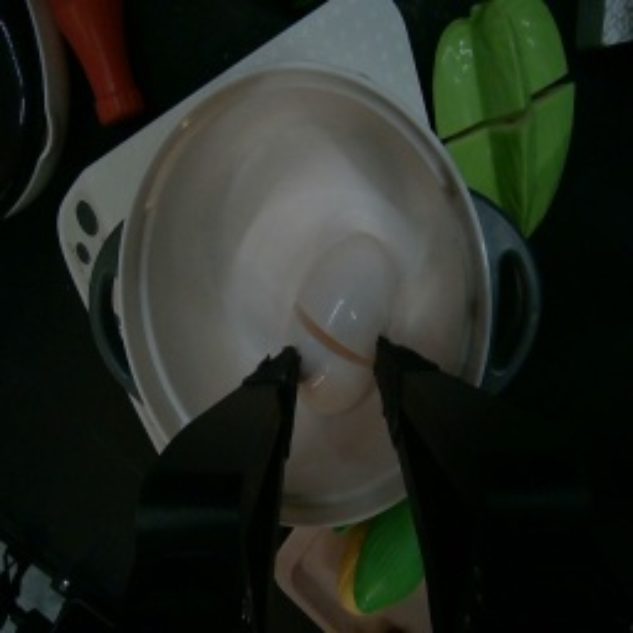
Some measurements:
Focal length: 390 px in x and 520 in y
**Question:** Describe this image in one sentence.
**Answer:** A dark gripper reaches into a pale pot with dark handles that holds a smooth white egg-shaped object, with green and red items around it on a black surface.

**Question:** In terms of depth, which comes first from the camera: the spot at (369, 589) or the spot at (258, 255)?
**Answer:** The spot at (258, 255).

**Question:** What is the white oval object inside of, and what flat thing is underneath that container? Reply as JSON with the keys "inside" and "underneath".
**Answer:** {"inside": "pale pot with dark handles", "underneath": "white flat panel with rounded corners"}

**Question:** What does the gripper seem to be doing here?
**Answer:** Picking up or placing a white egg-shaped object

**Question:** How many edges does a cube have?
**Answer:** A cube has twelve edges.

**Question:** camera to the point seen at (344, 50) distance pls
In cm, please. Round it.
**Answer:** ~15 cm.

